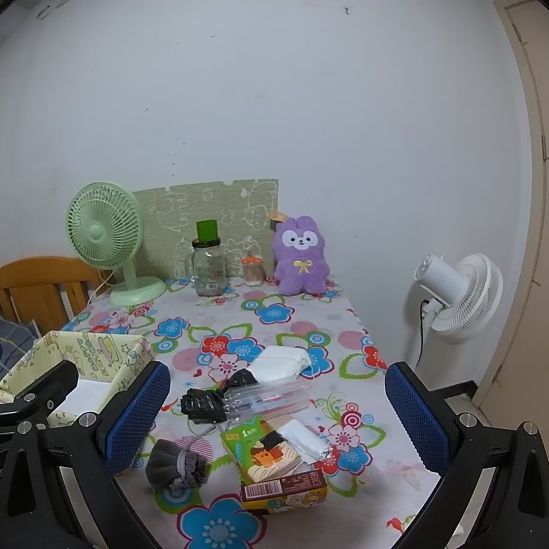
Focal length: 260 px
**Question:** If the white floor fan were pushed sideways toward the image's nearest edge, would it go left or right? Answer in JSON.
**Answer:** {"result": "right"}

**Question:** To drag a cursor across this photo from the purple bunny plush to the white floor fan, which way would you move the mouse, right or left? Answer in JSON.
**Answer:** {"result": "right"}

